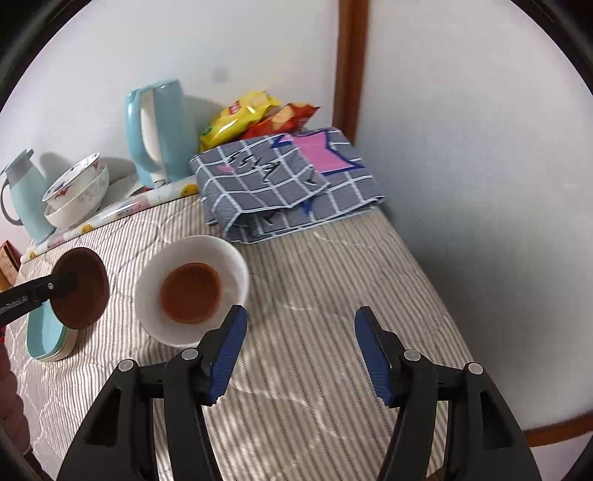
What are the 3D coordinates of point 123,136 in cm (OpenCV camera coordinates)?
(-42.4, -27.5, 36.4)

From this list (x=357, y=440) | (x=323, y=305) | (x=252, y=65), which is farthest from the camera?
(x=252, y=65)

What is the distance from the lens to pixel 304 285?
26.4cm

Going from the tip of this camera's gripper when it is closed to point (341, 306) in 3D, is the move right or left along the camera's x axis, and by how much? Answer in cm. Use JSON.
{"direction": "right", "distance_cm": 4.4}

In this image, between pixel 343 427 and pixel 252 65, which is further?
pixel 252 65

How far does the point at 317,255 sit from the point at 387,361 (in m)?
0.224

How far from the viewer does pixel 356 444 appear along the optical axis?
153 millimetres

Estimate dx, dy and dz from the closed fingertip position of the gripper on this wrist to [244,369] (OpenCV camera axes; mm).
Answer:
(-58, 80, 71)

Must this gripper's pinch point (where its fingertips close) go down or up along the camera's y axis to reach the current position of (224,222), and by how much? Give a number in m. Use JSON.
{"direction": "up", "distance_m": 0.072}

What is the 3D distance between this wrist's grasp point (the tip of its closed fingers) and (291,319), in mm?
115

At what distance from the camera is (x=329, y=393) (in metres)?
0.188

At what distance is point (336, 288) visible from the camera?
0.263 m

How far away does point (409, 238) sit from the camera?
466mm

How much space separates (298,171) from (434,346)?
0.306m

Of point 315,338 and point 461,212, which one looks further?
point 461,212

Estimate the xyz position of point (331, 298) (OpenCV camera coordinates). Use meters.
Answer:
(0.034, 0.053, 0.255)

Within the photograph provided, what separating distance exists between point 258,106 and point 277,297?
35.1cm

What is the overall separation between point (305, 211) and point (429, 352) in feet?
0.822

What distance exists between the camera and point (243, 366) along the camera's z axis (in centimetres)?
20.3

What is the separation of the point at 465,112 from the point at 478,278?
269 millimetres

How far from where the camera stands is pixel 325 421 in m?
0.170

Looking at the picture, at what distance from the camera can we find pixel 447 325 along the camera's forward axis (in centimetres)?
23.1

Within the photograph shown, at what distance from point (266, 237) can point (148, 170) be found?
0.251m

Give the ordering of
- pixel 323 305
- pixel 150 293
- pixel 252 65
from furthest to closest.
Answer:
1. pixel 252 65
2. pixel 323 305
3. pixel 150 293

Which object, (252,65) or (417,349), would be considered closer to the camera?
(417,349)

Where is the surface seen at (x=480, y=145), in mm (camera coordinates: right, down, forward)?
(261, -156, 227)

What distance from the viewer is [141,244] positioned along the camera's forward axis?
0.295 m
